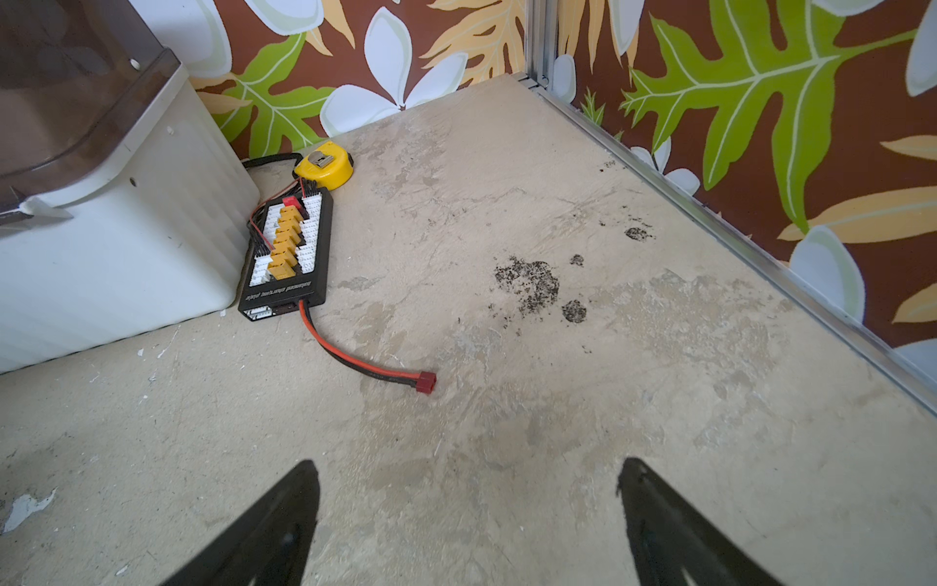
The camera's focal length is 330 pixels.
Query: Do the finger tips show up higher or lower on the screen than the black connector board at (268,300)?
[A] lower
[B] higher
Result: [A] lower
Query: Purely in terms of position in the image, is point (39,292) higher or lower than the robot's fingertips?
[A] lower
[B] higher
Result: [B] higher
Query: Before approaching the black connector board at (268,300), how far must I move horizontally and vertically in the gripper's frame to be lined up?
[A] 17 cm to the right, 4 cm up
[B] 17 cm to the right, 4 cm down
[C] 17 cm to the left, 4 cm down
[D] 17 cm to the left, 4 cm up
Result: [C] 17 cm to the left, 4 cm down
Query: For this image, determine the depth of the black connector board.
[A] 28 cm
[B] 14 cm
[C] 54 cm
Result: [A] 28 cm
